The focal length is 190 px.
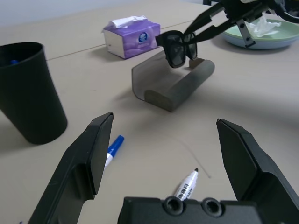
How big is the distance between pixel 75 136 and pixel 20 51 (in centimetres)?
13.5

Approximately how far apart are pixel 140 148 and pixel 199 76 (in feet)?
0.60

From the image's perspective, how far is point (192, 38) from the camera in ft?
1.01

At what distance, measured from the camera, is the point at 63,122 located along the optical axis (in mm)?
272

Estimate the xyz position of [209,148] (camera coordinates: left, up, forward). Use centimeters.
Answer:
(-7.9, -4.7, 24.1)

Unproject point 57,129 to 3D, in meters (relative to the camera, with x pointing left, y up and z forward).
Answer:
(0.132, -0.024, 0.264)

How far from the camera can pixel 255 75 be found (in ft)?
1.22

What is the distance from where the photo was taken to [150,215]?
0.06 meters

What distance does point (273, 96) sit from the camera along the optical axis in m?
0.32

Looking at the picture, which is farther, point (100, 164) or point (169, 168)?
point (169, 168)

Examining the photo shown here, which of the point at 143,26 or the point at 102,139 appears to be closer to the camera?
the point at 102,139

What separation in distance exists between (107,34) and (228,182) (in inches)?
17.18

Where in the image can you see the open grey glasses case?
(175, 85)

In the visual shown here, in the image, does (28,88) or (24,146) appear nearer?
(28,88)

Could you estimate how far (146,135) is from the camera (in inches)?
10.50

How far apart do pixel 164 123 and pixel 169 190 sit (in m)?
0.11

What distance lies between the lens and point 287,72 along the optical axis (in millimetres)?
372

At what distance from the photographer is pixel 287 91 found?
1.062 feet
